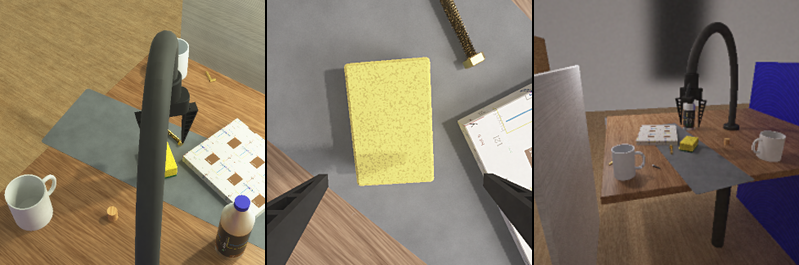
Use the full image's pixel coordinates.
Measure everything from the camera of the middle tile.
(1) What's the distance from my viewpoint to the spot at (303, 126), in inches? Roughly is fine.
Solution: Approximately 8 in.
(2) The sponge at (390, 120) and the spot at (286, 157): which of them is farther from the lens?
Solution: The spot at (286, 157).
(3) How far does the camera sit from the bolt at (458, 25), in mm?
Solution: Approximately 188 mm.
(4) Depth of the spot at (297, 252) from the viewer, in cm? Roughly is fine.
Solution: Approximately 24 cm.
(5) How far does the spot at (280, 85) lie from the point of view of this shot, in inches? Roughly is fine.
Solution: Approximately 8 in.
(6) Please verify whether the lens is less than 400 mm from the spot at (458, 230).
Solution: Yes.
